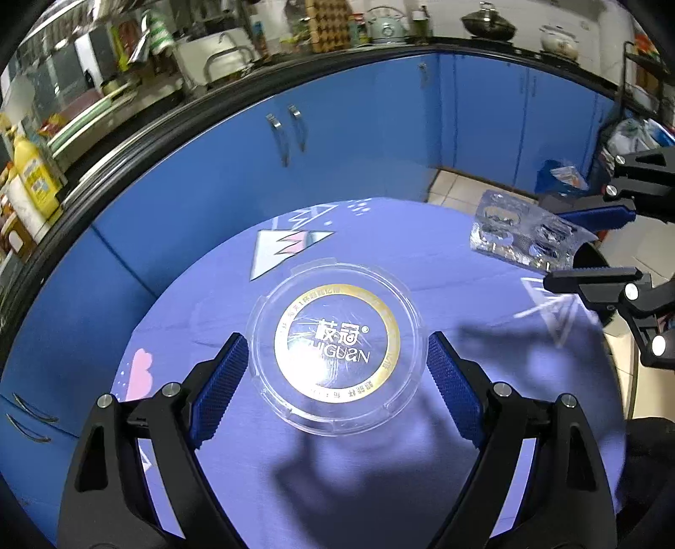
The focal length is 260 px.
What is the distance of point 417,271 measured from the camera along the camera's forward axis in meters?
0.260

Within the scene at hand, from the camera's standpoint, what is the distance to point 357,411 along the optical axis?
97mm

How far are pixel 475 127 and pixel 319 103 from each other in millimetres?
1057

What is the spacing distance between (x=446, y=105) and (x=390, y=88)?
667 millimetres

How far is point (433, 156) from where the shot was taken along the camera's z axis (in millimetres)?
1204

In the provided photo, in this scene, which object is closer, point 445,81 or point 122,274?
point 122,274

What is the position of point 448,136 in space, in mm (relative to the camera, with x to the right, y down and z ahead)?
(628, -758, 1230)

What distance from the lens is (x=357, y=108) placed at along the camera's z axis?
0.593 meters

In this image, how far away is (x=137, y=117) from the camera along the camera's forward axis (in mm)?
536

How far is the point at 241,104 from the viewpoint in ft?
1.139

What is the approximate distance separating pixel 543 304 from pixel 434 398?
15.0 centimetres

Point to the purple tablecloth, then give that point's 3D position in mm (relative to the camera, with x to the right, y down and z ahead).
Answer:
(379,485), at (31, 155, 140)

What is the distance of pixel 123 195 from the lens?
255 mm

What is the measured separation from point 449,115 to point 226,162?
127.5 centimetres

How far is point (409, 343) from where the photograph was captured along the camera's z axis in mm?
109

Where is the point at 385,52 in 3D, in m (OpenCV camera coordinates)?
(0.149, -0.666, 0.577)

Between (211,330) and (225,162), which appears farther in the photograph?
(225,162)

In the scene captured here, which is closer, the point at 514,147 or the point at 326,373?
the point at 326,373
